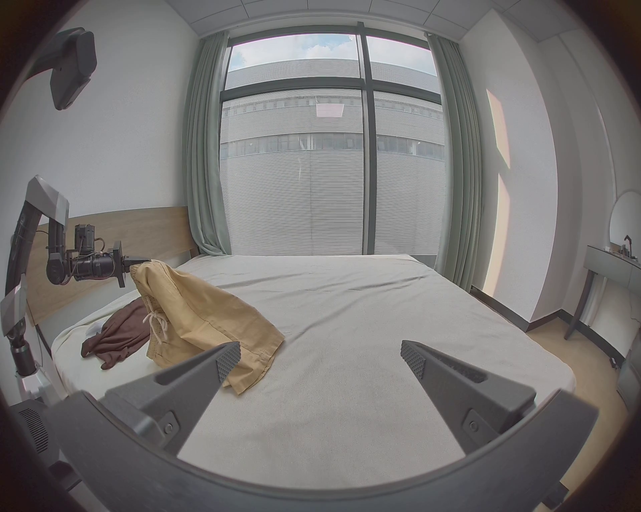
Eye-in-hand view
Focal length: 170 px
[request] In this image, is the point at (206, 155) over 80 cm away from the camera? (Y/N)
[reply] Y
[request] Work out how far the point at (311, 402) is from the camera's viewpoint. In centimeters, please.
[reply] Its depth is about 30.3 cm.
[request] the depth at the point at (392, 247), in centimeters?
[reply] That's 149.3 cm.
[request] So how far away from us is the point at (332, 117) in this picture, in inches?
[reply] Close to 52.3 in.
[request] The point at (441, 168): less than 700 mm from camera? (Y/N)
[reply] N
